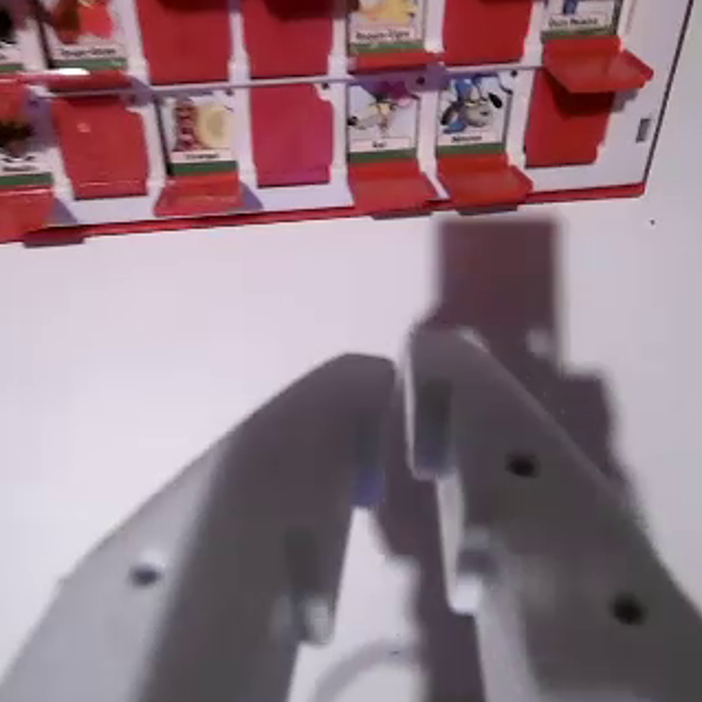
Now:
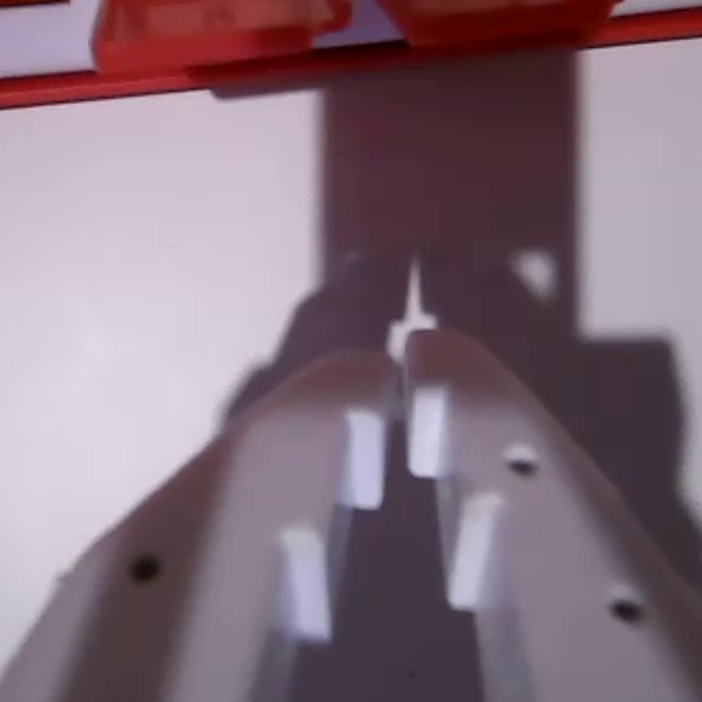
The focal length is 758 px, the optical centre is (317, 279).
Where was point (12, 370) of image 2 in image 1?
[286, 324]
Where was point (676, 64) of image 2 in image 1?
[575, 211]
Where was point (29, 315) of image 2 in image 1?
[294, 302]
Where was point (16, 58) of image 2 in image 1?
[304, 200]
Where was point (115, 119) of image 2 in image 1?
[332, 225]
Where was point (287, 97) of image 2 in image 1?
[404, 218]
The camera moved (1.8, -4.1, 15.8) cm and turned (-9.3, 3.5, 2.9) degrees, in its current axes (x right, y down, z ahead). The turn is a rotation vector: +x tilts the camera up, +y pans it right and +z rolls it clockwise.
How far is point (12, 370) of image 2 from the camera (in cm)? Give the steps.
Match in image 1: (286, 324)
Lens distortion: small
With the camera's turn undone = (286, 324) rotated by (9.3, -3.5, -2.9) degrees = (238, 203)
Shift in x = 238 - 12 = 226 px
Pixels from centre = 238 - 317 = -79 px
Depth = (focal length * move right - pixels from centre * move ahead) / shift = (758 * 1.8 - (-79) * 15.8) / 226 = (1364.4 - (-1248.2)) / 226 = 2612.6 / 226 = 11.6 cm
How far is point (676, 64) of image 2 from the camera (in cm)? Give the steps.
Match in image 1: (575, 211)
Lens distortion: small
With the camera's turn undone = (575, 211) rotated by (9.3, -3.5, -2.9) degrees = (524, 74)
Shift in x = 524 - 676 = -152 px
Pixels from centre = 524 - 317 = 207 px
Depth = (focal length * move right - pixels from centre * move ahead) / shift = (758 * 1.8 - 207 * 15.8) / (-152) = (1364.4 - 3270.6) / (-152) = -1906.2 / (-152) = 12.5 cm
